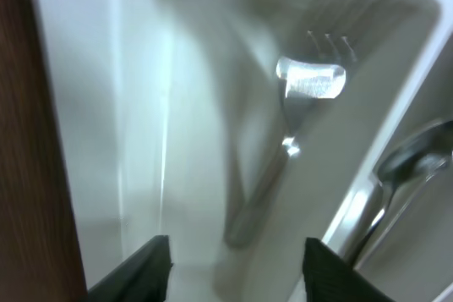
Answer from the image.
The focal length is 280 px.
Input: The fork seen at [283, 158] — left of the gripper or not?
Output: no
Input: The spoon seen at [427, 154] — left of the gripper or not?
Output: no
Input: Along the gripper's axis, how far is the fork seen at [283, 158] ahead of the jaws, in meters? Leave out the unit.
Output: 0.072
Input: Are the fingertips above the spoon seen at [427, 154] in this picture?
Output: no
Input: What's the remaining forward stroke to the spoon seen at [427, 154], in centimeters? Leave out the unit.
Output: 6.6
